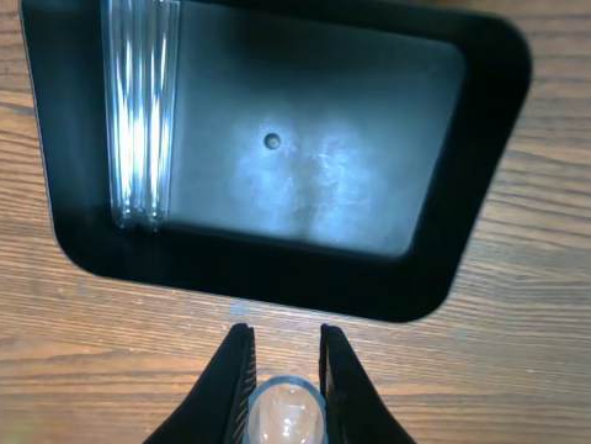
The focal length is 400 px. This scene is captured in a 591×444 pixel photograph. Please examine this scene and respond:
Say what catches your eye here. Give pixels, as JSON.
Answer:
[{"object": "test tube", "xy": [283, 413]}]

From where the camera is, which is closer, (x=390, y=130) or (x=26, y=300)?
(x=390, y=130)

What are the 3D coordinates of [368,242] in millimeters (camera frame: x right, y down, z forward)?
(39, 11, 218)

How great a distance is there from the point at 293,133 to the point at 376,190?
50 millimetres

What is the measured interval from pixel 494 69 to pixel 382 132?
52 millimetres

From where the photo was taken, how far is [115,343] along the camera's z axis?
26.5 cm

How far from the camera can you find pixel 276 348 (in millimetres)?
259

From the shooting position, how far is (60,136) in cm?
16.6

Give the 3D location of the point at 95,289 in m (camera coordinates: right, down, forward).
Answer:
(-0.125, 0.042, 0.247)

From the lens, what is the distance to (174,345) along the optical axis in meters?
0.264

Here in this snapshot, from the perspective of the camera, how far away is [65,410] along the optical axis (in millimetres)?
297

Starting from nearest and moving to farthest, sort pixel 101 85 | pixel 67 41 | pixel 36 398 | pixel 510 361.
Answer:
pixel 67 41 → pixel 101 85 → pixel 510 361 → pixel 36 398

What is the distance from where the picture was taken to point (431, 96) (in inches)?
7.24

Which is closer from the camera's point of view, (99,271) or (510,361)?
(99,271)

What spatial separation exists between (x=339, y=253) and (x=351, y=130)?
67 millimetres

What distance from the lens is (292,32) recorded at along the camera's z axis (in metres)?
0.177

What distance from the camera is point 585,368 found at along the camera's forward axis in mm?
252

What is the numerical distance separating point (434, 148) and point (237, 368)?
15.8 cm
